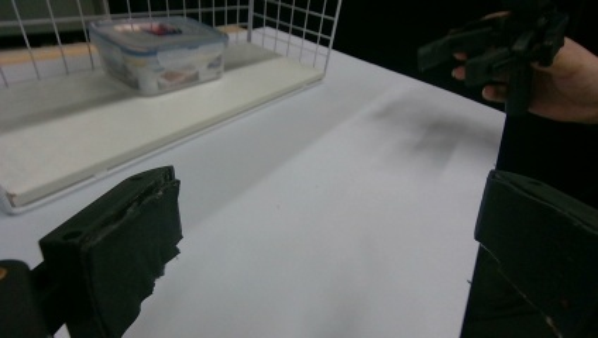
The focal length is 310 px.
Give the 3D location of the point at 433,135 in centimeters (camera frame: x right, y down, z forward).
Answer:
(17.0, -4.3, 38.7)

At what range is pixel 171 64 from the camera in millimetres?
305

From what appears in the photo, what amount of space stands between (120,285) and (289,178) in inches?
8.21

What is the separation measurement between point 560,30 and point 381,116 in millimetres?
192

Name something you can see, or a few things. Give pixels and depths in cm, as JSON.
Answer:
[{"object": "container", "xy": [158, 54], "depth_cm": 28.8}]

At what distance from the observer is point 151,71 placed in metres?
0.293

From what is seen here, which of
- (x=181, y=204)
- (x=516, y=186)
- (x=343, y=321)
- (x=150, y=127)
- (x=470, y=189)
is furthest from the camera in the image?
(x=470, y=189)

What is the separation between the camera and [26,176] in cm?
20.1

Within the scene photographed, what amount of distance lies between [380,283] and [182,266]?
0.124m

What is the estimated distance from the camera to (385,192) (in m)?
0.277

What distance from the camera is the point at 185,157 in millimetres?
269

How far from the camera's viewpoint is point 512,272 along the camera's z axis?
7.9cm

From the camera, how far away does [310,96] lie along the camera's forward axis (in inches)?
16.59

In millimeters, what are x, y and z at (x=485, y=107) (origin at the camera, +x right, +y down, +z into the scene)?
(310, -103, 505)

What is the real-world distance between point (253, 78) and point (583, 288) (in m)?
0.385

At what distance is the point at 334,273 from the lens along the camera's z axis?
19.9 cm

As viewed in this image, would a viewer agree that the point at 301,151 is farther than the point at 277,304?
Yes

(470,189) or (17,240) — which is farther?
(470,189)
